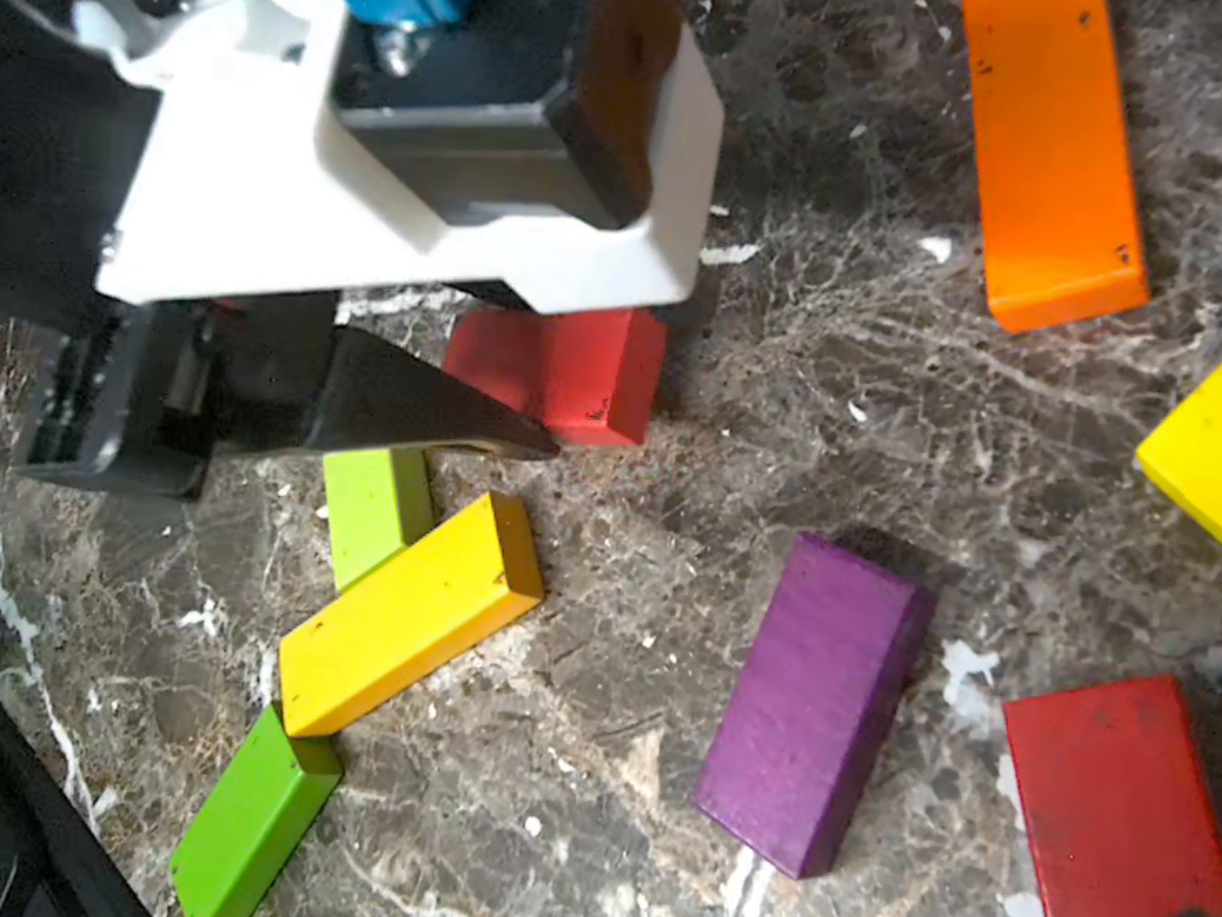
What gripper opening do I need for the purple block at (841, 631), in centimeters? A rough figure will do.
3 centimeters
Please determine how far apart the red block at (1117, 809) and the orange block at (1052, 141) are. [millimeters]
121 millimeters
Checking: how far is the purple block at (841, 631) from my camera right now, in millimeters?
188 millimeters
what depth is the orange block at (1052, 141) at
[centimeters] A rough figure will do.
19 centimeters
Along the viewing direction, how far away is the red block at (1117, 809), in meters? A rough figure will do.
0.15 meters
